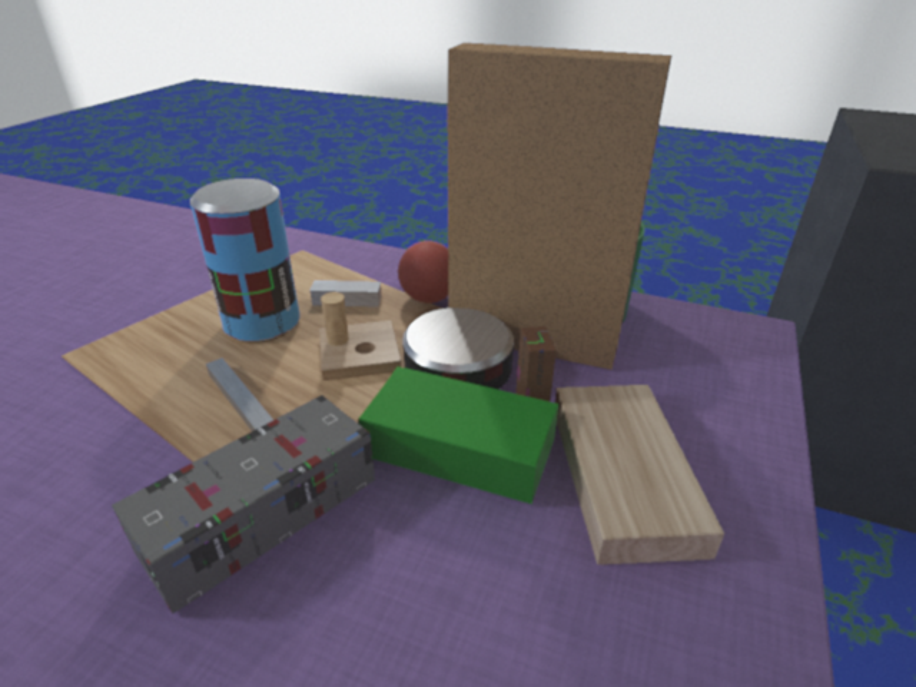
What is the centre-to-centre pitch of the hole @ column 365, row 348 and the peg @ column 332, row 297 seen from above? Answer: 0.026 m
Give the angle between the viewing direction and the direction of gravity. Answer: 55°
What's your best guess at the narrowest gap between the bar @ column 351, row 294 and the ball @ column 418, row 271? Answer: 0.019 m
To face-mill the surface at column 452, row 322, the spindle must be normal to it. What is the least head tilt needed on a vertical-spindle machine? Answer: 0°
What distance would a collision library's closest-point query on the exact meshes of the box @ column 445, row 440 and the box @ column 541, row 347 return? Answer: 0.003 m
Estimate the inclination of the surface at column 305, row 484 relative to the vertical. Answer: 0°
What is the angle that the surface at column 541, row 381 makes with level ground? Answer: 90°
